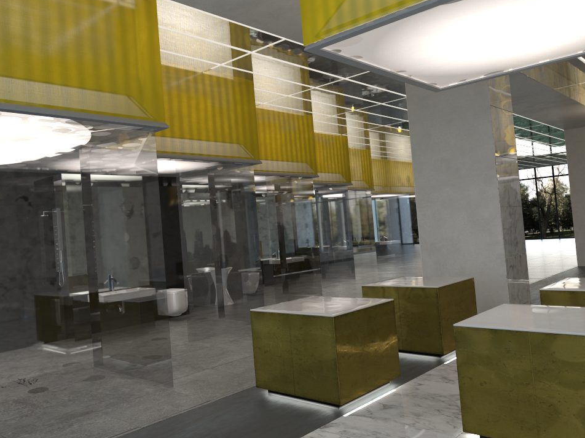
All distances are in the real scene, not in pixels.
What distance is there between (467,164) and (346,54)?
6183 mm

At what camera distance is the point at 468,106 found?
38.2 feet

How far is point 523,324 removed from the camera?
18.2 ft

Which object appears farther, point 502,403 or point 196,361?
point 196,361

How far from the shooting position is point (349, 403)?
6.80m

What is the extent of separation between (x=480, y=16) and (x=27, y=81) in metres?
4.98

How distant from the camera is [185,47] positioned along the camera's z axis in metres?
10.0

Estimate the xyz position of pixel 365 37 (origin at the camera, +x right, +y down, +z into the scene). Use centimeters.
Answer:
(73, -190, 577)

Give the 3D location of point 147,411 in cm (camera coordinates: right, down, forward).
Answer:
(-185, 247, 648)

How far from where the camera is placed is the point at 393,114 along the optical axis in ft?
62.9

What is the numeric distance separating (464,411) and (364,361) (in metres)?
1.51

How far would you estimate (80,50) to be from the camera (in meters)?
6.54

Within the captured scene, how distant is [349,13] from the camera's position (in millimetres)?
5538

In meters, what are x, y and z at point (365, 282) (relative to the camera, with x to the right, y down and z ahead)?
(2.66, 2.42, 21.09)

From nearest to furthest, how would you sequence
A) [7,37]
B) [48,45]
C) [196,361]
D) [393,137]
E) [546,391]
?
[546,391] → [7,37] → [48,45] → [196,361] → [393,137]

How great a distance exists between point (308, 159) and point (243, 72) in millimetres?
5668

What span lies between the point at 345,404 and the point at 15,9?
6.28m

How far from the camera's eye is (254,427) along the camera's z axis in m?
5.96

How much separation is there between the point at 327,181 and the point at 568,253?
15753mm

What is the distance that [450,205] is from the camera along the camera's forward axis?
11.9m

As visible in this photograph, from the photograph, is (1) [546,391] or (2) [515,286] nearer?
(1) [546,391]

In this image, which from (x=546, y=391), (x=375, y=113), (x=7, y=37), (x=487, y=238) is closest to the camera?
(x=546, y=391)

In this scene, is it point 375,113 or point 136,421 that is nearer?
point 136,421
